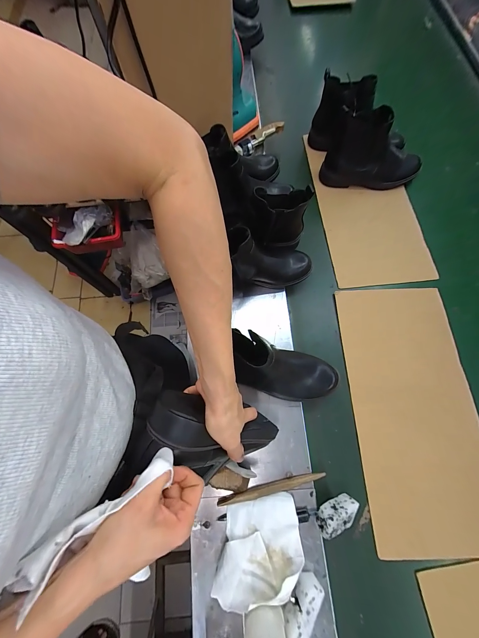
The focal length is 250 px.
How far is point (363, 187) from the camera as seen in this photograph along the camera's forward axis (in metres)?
0.709

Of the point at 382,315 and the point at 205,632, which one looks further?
the point at 382,315

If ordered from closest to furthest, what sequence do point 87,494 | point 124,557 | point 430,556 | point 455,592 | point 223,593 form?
point 124,557
point 87,494
point 223,593
point 430,556
point 455,592

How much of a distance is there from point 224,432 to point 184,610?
1287mm

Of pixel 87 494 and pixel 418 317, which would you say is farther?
pixel 418 317

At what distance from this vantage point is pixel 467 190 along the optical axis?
2.605 feet

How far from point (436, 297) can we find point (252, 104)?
72.7 cm

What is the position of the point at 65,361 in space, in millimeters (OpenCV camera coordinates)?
(-114, 28, 164)

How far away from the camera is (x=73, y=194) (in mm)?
157

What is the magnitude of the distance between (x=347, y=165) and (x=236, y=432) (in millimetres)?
737

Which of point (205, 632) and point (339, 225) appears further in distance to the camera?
point (339, 225)

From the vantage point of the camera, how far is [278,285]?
0.567m

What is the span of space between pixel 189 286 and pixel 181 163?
97 millimetres

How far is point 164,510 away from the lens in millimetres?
234

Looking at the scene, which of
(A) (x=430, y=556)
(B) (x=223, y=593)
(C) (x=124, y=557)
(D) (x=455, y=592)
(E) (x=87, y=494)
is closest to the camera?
(C) (x=124, y=557)

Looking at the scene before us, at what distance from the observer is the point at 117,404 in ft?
0.849

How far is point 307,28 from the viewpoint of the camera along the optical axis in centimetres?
116.7

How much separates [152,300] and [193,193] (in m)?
1.286

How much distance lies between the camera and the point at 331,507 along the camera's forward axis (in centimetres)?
42.0

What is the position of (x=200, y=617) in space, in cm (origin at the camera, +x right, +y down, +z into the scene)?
(-6.4, 49.3, 41.0)

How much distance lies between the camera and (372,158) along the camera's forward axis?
0.640m

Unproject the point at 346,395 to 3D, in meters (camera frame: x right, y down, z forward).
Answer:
(0.228, 0.164, 0.529)

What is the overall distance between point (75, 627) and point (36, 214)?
5.199 feet
